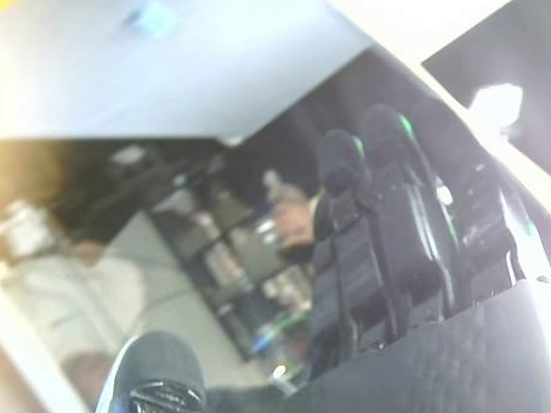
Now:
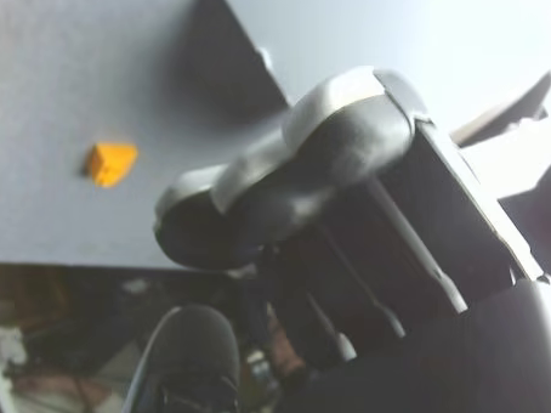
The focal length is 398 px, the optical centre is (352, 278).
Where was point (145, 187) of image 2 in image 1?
[52, 24]
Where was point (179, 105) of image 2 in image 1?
out of view
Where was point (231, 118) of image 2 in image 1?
out of view
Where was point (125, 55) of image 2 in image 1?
out of view
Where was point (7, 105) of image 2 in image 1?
out of view
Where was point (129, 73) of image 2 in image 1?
out of view
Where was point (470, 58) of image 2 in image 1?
out of view
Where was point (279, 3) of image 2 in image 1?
out of view
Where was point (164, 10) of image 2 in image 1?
out of view
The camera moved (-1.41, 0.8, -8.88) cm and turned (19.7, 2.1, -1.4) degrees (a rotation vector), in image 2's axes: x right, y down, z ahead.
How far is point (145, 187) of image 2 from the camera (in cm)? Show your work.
Match in image 1: (52, 24)
Lens distortion: too large to triangulate
Estimated depth ≈ 41.8 cm
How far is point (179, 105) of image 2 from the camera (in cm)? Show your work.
Match in image 1: out of view, so can't triangulate
Estimated depth ≈ 33.5 cm
